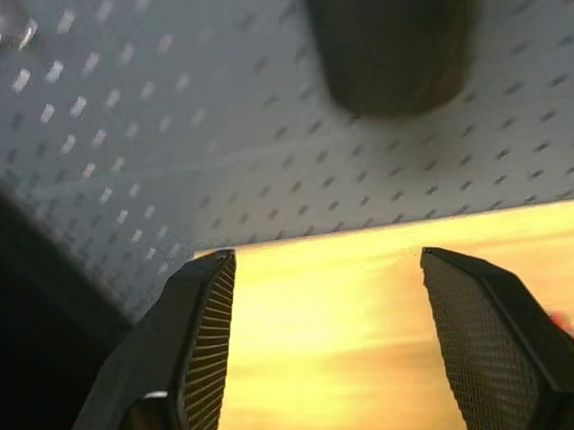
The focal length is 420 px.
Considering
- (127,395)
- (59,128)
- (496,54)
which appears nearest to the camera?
(127,395)

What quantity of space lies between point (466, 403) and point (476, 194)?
0.24 meters

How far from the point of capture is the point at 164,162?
0.953 ft

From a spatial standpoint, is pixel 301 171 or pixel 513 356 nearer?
pixel 513 356

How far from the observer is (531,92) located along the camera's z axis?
23.6 centimetres

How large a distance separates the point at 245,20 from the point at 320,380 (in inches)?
8.53

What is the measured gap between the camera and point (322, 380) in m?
0.27

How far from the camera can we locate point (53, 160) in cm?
29.3

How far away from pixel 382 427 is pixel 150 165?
0.22 metres

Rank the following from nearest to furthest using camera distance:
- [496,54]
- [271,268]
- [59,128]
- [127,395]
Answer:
[127,395]
[496,54]
[59,128]
[271,268]

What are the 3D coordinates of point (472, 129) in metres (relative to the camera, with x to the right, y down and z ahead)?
(0.115, -0.053, 0.257)

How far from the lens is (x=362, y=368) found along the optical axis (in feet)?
0.86

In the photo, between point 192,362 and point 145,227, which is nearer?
point 192,362

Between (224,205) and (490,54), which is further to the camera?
(224,205)

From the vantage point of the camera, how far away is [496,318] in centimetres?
6.9

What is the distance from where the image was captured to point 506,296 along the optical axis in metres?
0.07

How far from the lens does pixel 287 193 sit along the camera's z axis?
308 millimetres

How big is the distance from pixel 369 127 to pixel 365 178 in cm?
4.3

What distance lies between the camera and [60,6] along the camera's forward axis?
0.22 metres

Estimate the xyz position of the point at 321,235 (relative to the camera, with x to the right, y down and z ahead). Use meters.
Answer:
(0.028, 0.017, 0.341)

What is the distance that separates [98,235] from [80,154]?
8.9 cm

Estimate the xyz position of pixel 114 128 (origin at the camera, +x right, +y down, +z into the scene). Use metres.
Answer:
(-0.110, -0.056, 0.271)

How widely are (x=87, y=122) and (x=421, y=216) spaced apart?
24.1cm
